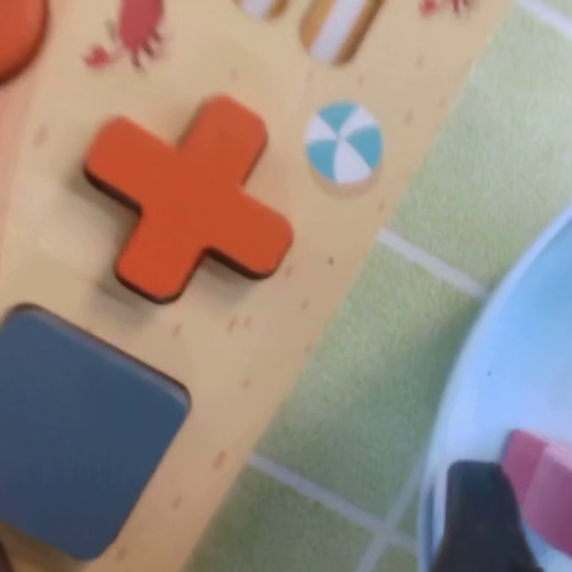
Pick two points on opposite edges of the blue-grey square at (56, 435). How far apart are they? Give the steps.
True size ≈ 3.6 cm
Edges: (8, 523), (106, 344)
Apparent size = √((106 - 8)² + (523 - 344)²) = 204 px
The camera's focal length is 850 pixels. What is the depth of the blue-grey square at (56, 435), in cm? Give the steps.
Distance = focal length × true size / apparent size = 850 × 3.6 / 204 = 15.0 cm
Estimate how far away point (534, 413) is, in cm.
16.3
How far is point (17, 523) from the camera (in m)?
0.15
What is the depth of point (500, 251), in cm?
16.9
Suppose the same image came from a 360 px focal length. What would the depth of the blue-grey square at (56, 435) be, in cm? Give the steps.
Distance = focal length × true size / apparent size = 360 × 3.6 / 204 = 6.4 cm
